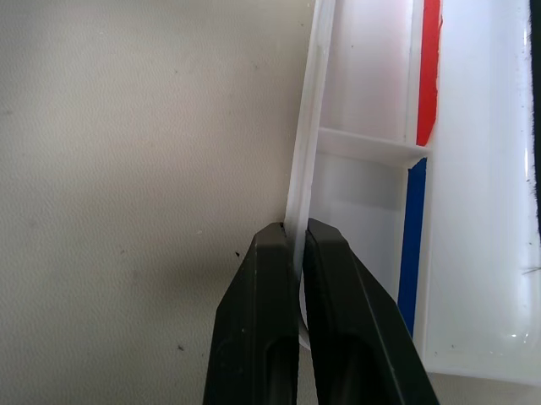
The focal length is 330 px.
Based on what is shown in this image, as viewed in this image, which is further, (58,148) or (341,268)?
(58,148)

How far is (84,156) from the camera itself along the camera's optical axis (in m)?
0.102

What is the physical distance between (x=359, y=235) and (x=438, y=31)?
83mm

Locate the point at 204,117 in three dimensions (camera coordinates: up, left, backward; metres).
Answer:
(0.028, 0.020, -0.109)

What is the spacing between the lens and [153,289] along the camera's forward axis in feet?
0.311

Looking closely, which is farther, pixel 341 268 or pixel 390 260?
pixel 390 260

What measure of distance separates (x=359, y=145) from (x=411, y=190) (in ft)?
0.075

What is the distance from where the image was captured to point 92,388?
3.45 inches

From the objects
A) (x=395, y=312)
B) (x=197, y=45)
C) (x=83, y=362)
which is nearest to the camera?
(x=395, y=312)

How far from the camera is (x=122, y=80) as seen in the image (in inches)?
4.31

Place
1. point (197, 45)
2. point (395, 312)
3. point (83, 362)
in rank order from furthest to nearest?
point (197, 45) → point (83, 362) → point (395, 312)

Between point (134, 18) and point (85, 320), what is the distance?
9.9cm

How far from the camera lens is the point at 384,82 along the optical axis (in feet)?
0.388

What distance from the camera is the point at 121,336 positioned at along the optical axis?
91mm

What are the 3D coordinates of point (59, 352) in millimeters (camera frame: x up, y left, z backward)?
(-40, 55, -89)

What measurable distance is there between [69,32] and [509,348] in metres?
0.172

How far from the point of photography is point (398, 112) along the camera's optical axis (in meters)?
0.116

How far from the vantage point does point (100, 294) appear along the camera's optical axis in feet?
0.305

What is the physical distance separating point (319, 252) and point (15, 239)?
0.085 meters

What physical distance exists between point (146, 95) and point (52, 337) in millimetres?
77

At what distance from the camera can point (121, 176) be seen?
102 mm

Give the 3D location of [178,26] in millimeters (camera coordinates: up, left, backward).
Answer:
(61, 30, -115)

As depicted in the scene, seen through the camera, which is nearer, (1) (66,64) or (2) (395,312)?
(2) (395,312)
